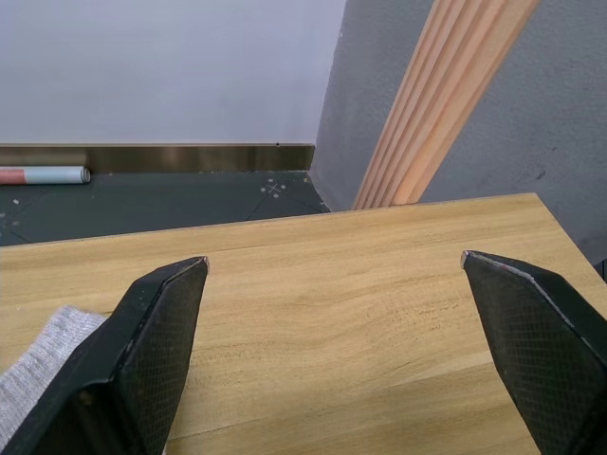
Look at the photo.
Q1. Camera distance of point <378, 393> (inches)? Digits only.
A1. 6.3

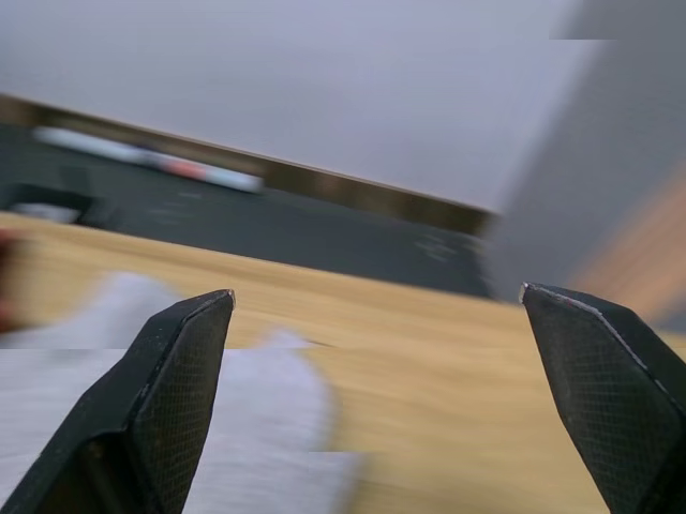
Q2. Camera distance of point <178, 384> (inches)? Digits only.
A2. 2.8

